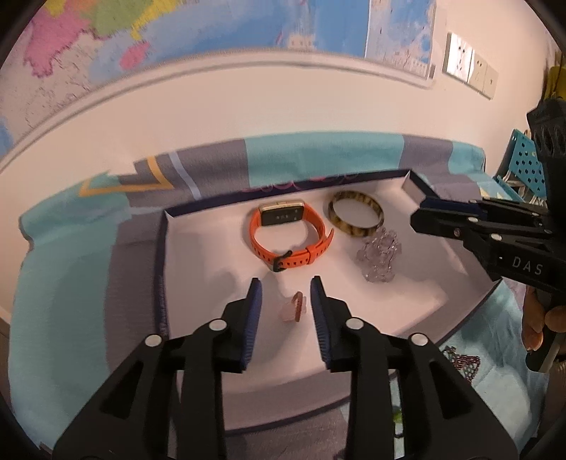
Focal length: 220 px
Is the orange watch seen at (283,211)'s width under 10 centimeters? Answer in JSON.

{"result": true}

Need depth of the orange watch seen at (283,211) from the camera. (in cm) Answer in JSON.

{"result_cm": 19.8}

